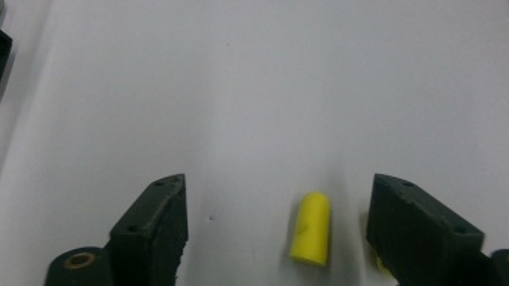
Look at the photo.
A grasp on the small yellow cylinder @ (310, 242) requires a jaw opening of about 0.4 inches.
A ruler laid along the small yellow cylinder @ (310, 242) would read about 1.0 inches.
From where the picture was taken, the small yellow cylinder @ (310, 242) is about 4.2 inches away.
